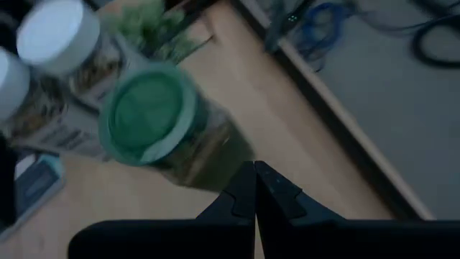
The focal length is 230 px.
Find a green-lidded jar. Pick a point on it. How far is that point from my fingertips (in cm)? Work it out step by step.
Where the fingertips would meet: pixel (254, 170), depth: about 10.9 cm
Green-lidded jar: pixel (168, 132), depth: about 10.5 cm
Forward = object depth - fingertip depth = 10.5 - 10.9 = -0.4 cm
Right of the fingertips: about -3.9 cm
Down from the fingertips: about -1.8 cm
Straight-line distance = sqrt(forward^2 + right^2 + down^2) = sqrt((-0.4)^2 + (-3.9)^2 + (-1.8)^2) = 4.3 cm
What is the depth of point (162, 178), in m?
0.358
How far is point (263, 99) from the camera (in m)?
0.355
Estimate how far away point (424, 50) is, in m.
1.069
